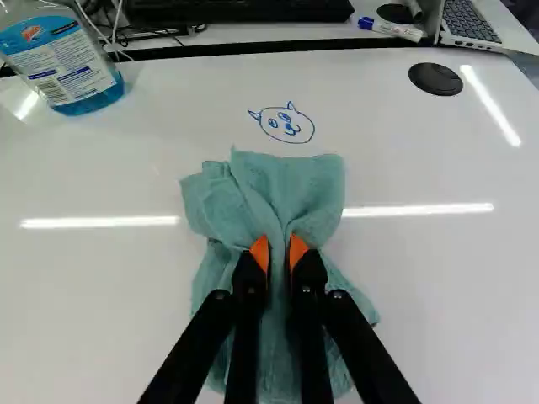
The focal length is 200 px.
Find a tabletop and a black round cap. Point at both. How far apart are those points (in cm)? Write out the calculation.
Tabletop: at (102, 295), depth ≈ 19.8 cm
Black round cap: at (435, 77), depth ≈ 33.5 cm
Gap across the image ≈ 54.3 cm
Depth gap = 33.5 − 19.8 = 13.7 cm
Distance = √(gap across the image² + depth gap²) = √(54.3² + 13.7²) = 56.0 cm
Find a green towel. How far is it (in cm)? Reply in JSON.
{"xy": [290, 186], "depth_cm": 19.0}
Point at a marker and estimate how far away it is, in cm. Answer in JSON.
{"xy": [392, 29], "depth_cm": 37.3}
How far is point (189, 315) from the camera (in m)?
0.191
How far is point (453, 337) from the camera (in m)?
0.181
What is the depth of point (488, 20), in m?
0.389
